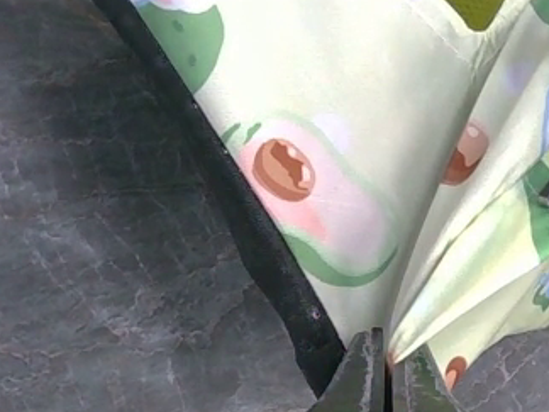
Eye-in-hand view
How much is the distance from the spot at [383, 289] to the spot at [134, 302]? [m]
0.216 meters.
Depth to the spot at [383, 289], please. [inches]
6.0 inches.
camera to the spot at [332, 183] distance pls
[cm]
15.9 centimeters.
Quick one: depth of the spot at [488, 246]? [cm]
13.6 centimeters.
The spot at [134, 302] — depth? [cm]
34.9 centimeters.
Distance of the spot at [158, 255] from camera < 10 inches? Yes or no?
No.
